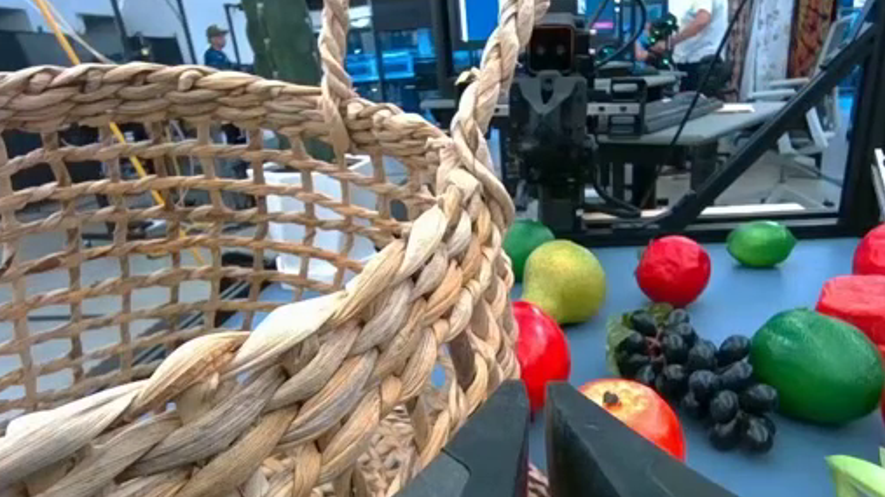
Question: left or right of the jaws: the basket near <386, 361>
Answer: Left.

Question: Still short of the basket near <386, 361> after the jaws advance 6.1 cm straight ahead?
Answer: No.

